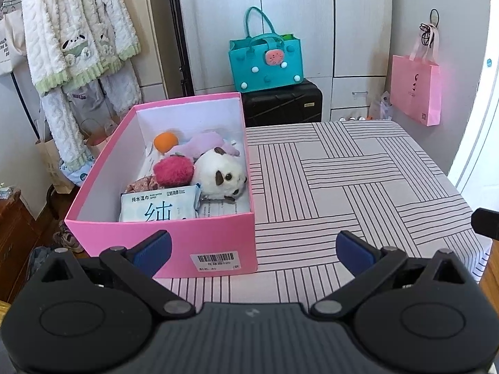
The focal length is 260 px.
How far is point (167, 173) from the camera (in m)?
0.33
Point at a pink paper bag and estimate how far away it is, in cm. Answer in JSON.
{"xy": [415, 76], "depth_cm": 88.9}
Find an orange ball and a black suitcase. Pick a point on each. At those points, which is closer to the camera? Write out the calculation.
Orange ball: at (166, 140), depth ≈ 43.7 cm
Black suitcase: at (292, 104), depth ≈ 103.2 cm
Compare the depths: 43.7 < 103.2
Closer to the camera: orange ball
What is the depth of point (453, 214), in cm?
31.9
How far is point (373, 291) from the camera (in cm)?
6.5
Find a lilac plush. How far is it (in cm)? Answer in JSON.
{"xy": [206, 141], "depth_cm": 40.9}
